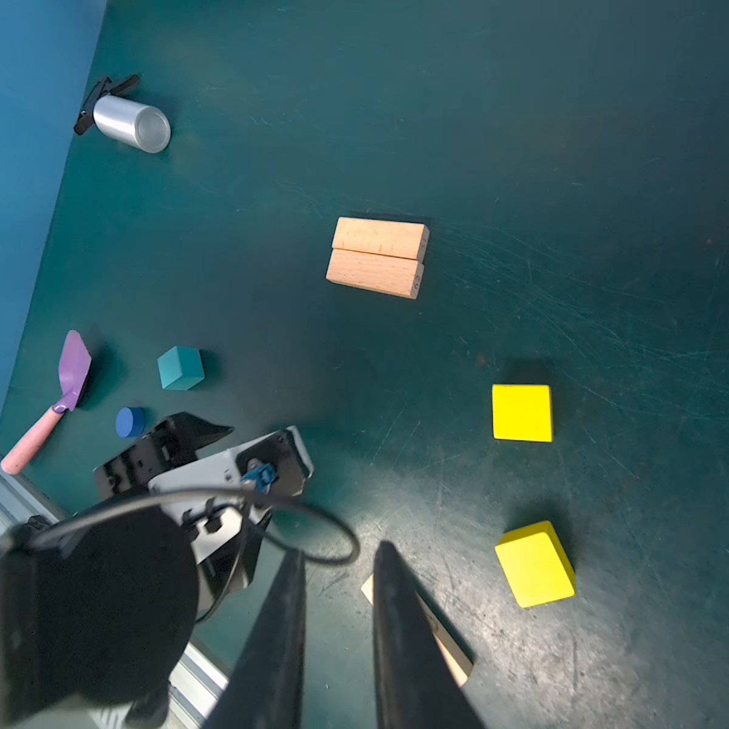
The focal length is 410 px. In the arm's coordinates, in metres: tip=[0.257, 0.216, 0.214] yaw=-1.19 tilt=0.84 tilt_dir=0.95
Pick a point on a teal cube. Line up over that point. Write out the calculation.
Teal cube: pixel (180, 368)
Going straight down, the gripper lands at: (485, 479)
Gap right in the picture ≈ -0.264 m
Gap up in the picture ≈ 0.084 m
Picture right, in the arm's axes = (cos(yaw), sin(yaw)) = (cos(-1.19), sin(-1.19)) = (0.372, -0.928)
Picture up, in the arm's axes = (-sin(yaw), cos(yaw)) = (0.928, 0.372)
Move = gap right * picture right + gap up * picture up = -0.264 * (0.372, -0.928) + 0.084 * (0.928, 0.372) = (-0.020, 0.276) m
Target = tip + move = (0.257, 0.216) + (-0.020, 0.276) = (0.237, 0.492) m
Distance to move = sqrt((-0.020)^2 + 0.276^2) = 0.277 m
Lined up before moving (within 0.02 m)? 0.277 >= 0.02, so no
